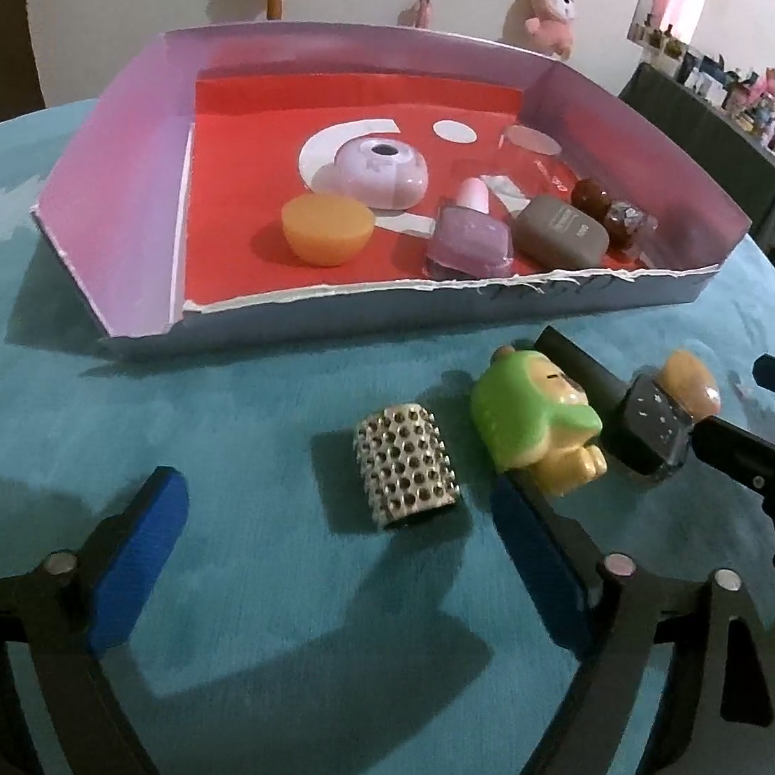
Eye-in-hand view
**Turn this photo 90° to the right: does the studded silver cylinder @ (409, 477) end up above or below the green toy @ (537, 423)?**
above

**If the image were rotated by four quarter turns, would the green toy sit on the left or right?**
right

